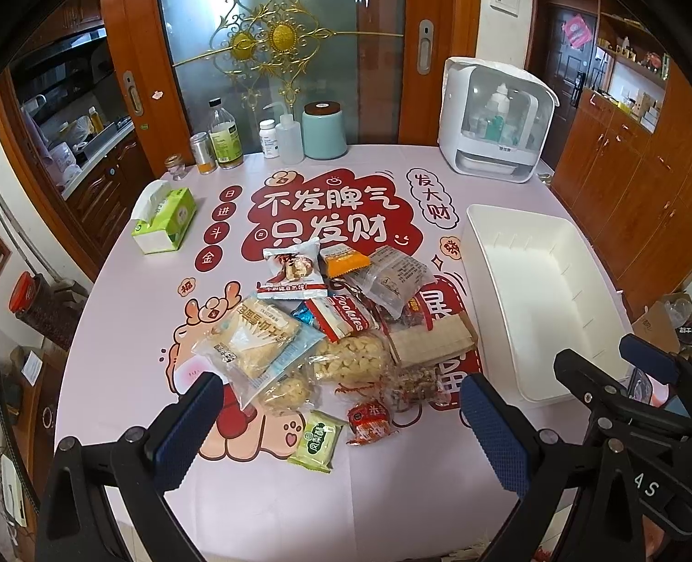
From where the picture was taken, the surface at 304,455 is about 0.27 m away.
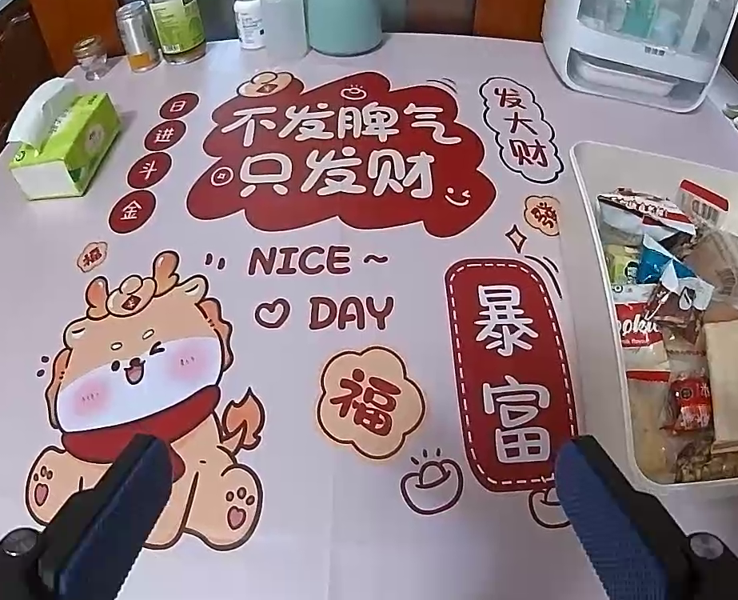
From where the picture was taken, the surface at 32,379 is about 0.37 m away.
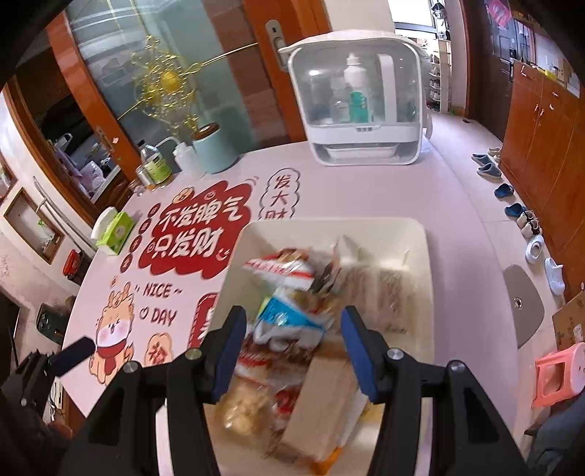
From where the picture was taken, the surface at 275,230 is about 0.32 m away.
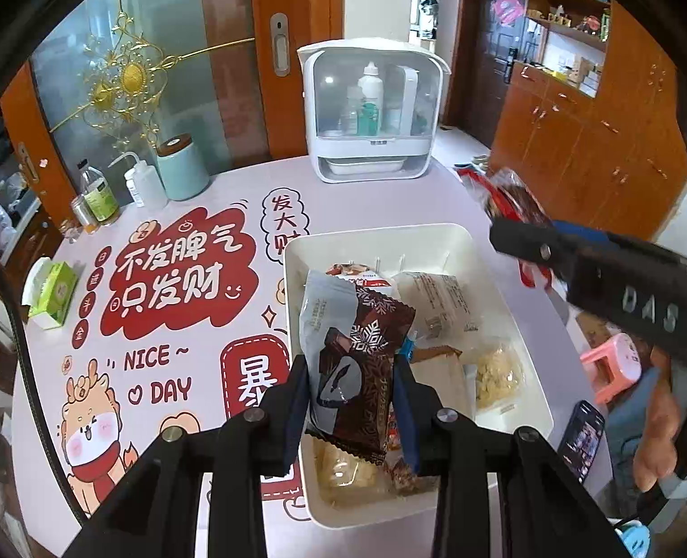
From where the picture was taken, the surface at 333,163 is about 0.52 m away.
